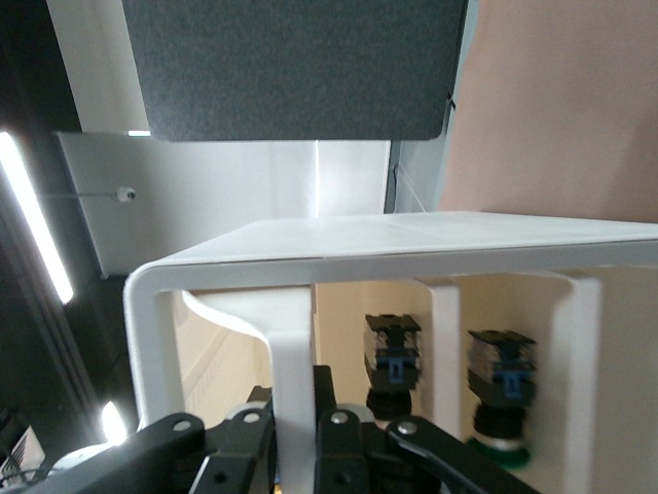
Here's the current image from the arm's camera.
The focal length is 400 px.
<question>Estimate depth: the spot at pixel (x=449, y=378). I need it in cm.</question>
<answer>18.8 centimetres</answer>
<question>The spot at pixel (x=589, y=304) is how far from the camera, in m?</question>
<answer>0.184 metres</answer>
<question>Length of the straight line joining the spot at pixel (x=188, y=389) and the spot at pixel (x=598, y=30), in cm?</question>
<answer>37.8 centimetres</answer>
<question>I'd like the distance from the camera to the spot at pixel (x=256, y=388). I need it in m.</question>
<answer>0.159 metres</answer>
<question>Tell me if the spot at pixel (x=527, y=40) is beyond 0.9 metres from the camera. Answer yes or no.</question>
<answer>No</answer>
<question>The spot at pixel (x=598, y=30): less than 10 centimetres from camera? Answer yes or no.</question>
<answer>No</answer>
